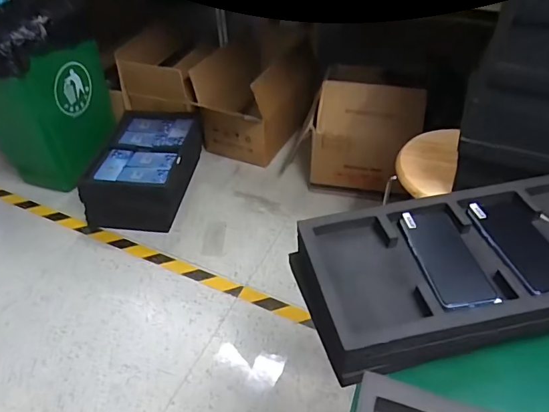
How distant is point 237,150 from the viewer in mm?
1735

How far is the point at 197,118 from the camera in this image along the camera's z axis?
1.716 metres

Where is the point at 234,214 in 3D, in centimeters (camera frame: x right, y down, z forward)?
(-14.3, 3.0, 155.1)

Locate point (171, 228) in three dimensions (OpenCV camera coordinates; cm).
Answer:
(-34.7, 7.5, 146.6)

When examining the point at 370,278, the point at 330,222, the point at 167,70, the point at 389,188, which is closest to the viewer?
the point at 370,278

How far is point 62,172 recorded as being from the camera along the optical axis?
1576 mm

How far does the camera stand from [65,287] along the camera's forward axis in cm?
128.4

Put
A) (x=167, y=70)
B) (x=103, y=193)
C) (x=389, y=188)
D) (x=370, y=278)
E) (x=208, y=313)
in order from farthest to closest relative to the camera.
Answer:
(x=167, y=70) > (x=103, y=193) > (x=208, y=313) > (x=389, y=188) > (x=370, y=278)

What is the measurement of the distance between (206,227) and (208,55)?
0.694 m

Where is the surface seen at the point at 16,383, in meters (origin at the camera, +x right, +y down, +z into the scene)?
(-0.640, 0.440, 1.067)

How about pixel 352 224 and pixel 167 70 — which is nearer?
pixel 352 224

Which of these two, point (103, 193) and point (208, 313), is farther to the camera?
point (103, 193)

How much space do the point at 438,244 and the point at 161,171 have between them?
3.162 feet

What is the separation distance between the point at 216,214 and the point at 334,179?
17.10 inches

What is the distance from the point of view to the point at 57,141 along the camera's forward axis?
4.907 feet

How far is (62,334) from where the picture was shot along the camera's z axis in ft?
3.796

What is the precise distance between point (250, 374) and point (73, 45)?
1.185 meters

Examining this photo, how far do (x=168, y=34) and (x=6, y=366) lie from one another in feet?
4.526

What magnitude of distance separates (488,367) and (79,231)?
1290mm

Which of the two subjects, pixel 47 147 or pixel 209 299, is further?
pixel 47 147

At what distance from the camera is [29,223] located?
1.493m

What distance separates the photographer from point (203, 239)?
1438 millimetres

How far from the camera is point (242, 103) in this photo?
1831 millimetres
